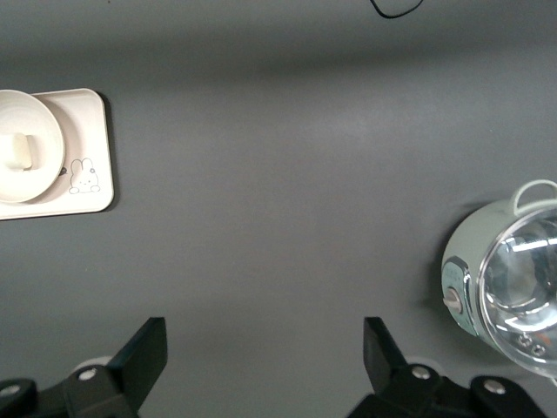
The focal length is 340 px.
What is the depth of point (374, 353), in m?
0.13
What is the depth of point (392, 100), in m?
0.58
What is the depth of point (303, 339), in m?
0.62
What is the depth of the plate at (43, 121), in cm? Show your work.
Physical size ≈ 18.5 cm
Edges: (32, 96), (32, 198)
Size in the image = 198 − 96 = 102 px
Distance from the camera = focal length × physical size / size in the image = 340 × 18.5 / 102 = 61.7 cm
